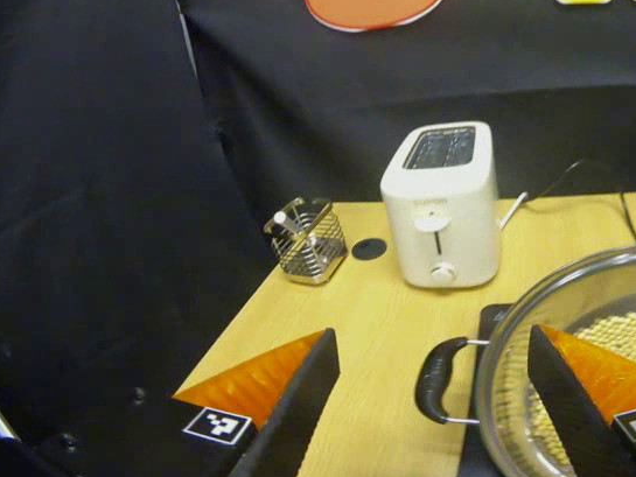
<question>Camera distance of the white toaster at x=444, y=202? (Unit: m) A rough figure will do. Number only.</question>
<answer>0.35</answer>
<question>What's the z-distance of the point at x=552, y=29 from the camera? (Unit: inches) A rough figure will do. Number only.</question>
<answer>16</answer>
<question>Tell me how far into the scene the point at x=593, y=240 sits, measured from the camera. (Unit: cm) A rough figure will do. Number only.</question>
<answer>40</answer>
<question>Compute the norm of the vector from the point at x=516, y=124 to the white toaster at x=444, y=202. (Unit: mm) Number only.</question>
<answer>308</answer>
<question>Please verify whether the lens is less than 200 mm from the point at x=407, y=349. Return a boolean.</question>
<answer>False</answer>
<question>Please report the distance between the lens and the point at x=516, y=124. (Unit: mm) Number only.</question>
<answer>520</answer>
